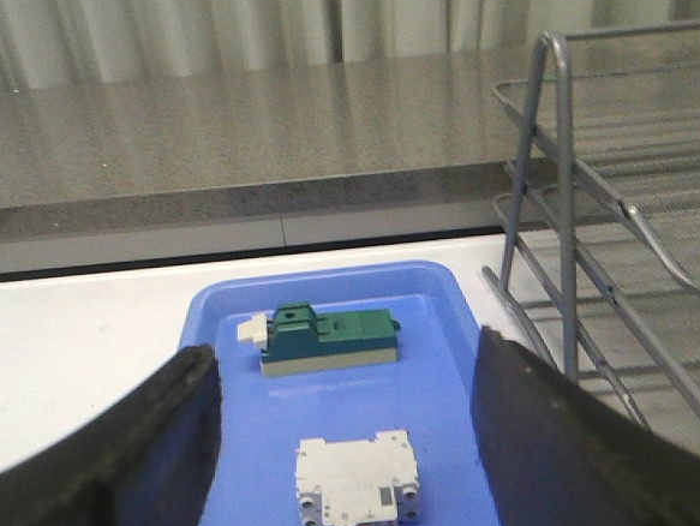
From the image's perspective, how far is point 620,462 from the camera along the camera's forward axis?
7.3cm

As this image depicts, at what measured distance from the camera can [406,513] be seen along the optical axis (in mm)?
384

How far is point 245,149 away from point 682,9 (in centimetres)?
104.5

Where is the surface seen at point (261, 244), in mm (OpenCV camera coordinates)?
(-107, -23, 709)

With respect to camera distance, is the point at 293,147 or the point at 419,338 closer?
the point at 419,338

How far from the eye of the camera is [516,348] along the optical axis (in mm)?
109

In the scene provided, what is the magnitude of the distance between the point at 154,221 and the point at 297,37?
0.702 m

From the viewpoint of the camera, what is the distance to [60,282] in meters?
0.695

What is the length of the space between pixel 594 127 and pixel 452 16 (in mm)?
765

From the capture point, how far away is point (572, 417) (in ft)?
0.280

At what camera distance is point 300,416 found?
0.477 metres

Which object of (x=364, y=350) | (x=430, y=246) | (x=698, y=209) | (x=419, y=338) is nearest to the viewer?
(x=698, y=209)

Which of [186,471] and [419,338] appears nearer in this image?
[186,471]

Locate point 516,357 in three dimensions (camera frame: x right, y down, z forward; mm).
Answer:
(30, 17, 106)

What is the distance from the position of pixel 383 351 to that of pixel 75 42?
1.034m

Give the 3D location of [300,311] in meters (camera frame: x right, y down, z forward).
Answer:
(-0.043, 0.043, 0.518)

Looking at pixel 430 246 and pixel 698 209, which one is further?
pixel 430 246

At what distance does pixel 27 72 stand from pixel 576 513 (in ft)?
4.404

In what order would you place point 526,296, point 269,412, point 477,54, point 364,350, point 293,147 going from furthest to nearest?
1. point 477,54
2. point 293,147
3. point 526,296
4. point 364,350
5. point 269,412

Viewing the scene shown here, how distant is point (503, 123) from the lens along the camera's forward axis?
0.792 metres

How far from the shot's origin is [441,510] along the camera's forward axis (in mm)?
396

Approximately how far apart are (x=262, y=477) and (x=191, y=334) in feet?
0.536

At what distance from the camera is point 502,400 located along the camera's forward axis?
107 millimetres
